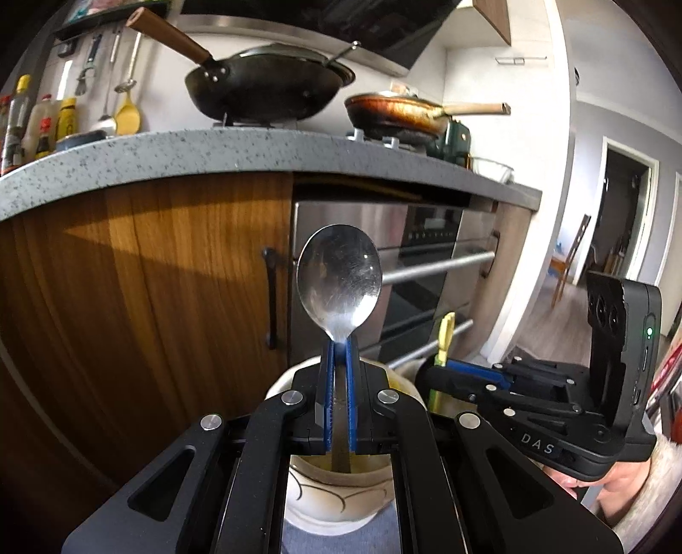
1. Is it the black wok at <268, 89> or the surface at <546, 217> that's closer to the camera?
The black wok at <268, 89>.
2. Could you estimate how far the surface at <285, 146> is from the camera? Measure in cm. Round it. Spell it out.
Twenty-four centimetres.
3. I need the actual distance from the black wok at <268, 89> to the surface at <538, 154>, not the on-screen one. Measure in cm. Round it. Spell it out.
One hundred five centimetres.
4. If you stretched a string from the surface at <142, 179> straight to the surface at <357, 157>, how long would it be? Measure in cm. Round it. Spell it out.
Twenty-four centimetres.
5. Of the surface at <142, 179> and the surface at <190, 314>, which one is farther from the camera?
The surface at <190, 314>.
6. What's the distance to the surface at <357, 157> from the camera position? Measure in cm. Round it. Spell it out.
Twenty-nine centimetres.
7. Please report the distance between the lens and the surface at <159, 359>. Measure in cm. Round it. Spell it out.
Twenty-eight centimetres.
